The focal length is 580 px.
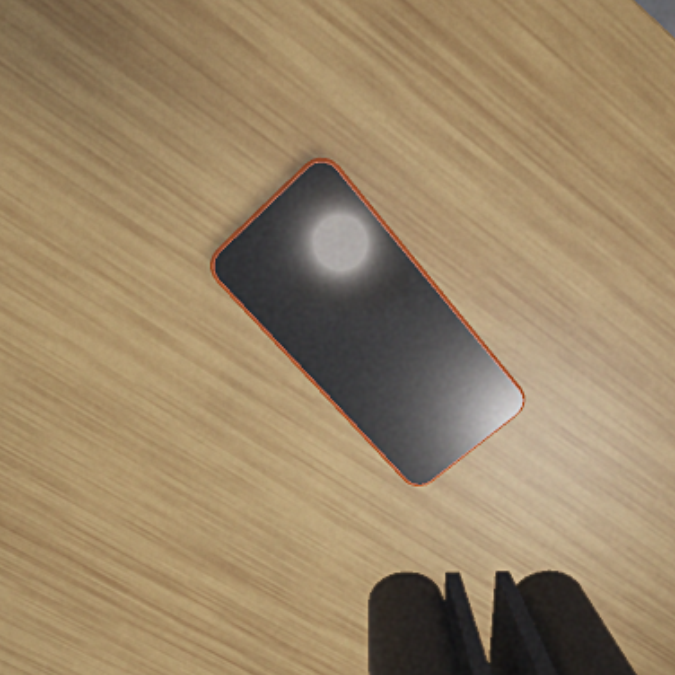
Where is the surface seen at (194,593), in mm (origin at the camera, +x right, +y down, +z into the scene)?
(-75, 135, 292)

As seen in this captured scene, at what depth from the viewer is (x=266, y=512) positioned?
0.283 meters

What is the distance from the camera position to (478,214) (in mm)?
255

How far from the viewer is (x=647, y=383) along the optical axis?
272mm

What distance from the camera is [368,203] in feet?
0.811

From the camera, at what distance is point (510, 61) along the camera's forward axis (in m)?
0.244

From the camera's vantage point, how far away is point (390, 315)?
10.05 inches

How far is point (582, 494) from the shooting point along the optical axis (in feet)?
0.929

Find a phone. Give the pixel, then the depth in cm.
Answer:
(367,324), 25.6 cm

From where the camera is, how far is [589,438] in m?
0.277
